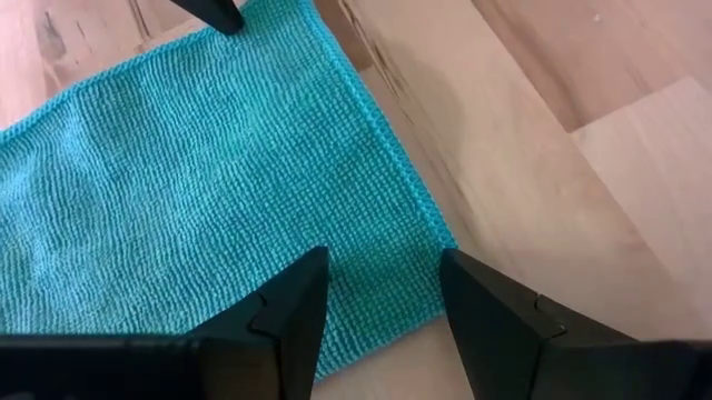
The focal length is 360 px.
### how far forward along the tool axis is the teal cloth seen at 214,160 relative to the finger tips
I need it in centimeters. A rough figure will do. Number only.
3

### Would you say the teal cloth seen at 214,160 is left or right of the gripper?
left

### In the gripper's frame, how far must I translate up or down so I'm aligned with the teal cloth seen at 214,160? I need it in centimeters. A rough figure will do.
up 3

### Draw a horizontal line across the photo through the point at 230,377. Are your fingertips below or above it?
above

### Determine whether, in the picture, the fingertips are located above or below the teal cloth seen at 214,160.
below

